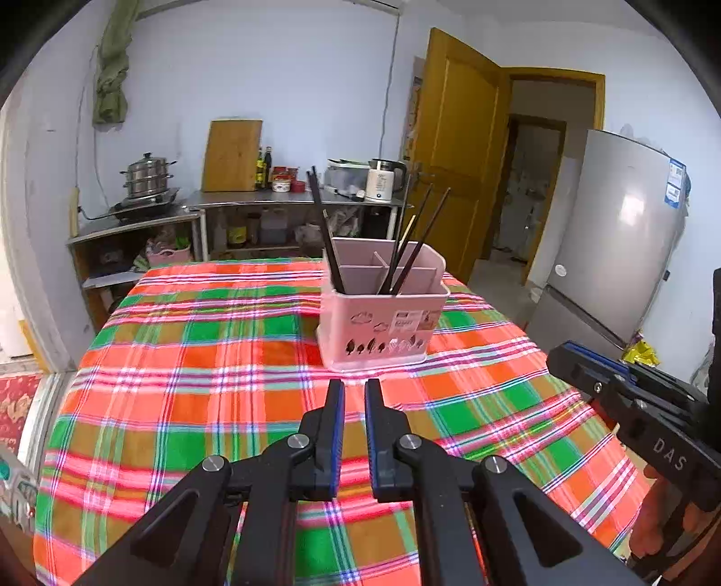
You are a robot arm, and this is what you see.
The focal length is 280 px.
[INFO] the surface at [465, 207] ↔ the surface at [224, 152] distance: 1.65 m.
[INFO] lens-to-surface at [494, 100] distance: 1.36 m.
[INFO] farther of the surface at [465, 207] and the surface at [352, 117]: The surface at [465, 207].
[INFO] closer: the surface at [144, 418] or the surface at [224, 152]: The surface at [144, 418].
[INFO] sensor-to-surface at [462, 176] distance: 1.63 m.
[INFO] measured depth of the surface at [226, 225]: 1.41 m.
